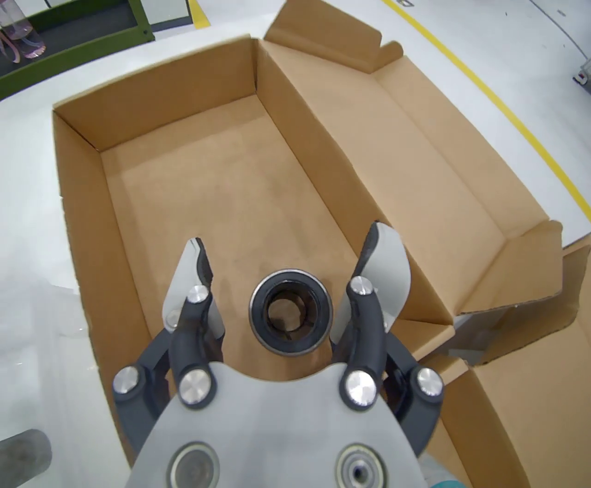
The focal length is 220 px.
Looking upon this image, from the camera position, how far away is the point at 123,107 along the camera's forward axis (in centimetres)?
22.4

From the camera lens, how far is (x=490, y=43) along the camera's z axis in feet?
4.63

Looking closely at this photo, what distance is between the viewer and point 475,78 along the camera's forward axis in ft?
4.06

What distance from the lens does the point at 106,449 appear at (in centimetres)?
16.6

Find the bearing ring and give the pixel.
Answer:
[292,318]

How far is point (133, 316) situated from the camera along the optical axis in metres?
0.18

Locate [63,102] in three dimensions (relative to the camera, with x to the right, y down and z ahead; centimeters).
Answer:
(-20.8, -12.5, 19.2)

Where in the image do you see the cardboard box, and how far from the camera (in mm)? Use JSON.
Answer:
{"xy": [194, 184], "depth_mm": 238}

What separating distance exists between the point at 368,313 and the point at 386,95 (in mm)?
343

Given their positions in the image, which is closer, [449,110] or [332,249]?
[332,249]

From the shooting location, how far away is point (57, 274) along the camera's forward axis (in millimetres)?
211

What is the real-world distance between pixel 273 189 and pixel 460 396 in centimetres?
23.4

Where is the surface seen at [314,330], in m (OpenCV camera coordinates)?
(0.017, 0.057, 0.132)

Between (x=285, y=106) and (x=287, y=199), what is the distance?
9.7 centimetres

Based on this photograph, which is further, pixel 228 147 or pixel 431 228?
pixel 228 147

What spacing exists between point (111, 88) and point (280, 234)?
21.5cm

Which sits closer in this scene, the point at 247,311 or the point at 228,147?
the point at 247,311

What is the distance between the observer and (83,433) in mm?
169

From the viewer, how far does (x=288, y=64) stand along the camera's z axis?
0.717 feet
